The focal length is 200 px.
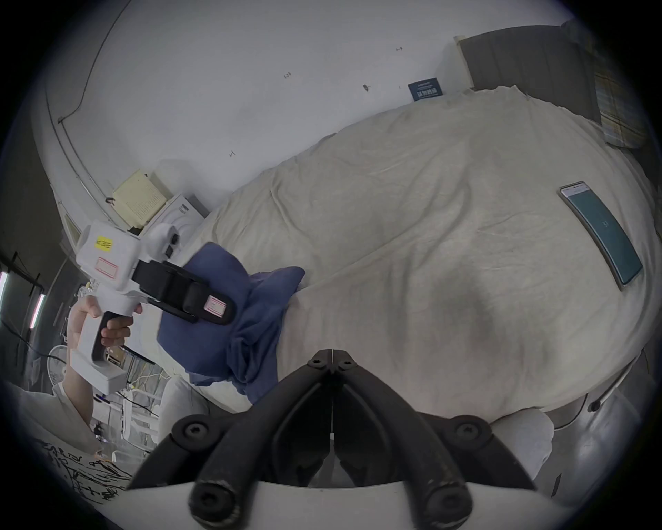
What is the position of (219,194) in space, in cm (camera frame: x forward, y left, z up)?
(141.7, 93.6, 60.0)

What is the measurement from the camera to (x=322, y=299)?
0.24 m

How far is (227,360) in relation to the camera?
0.653ft

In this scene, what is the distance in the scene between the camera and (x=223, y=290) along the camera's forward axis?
0.678 feet

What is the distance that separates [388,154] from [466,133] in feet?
0.63

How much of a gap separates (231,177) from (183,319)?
1.47 meters

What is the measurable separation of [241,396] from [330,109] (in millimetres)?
1258

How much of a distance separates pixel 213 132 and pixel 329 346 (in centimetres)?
153.4

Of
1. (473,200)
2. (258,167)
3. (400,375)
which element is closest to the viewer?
(400,375)

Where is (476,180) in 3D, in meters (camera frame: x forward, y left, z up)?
(0.215, -0.210, 0.123)

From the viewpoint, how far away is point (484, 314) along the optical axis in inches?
5.24

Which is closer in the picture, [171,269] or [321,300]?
[171,269]

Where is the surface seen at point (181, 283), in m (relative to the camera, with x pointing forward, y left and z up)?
(0.164, 0.154, -0.019)

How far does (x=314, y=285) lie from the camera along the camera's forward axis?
10.17 inches

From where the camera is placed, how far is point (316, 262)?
291 millimetres

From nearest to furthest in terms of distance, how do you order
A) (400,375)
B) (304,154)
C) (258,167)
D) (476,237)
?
(400,375)
(476,237)
(304,154)
(258,167)

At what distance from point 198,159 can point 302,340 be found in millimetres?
1659

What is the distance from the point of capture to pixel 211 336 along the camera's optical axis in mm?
190

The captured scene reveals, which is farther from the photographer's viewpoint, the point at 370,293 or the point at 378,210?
the point at 378,210

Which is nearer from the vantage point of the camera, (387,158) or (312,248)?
(312,248)

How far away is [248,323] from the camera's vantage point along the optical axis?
213 millimetres

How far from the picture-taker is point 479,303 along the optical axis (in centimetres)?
14.1

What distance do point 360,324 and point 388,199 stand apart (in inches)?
8.04
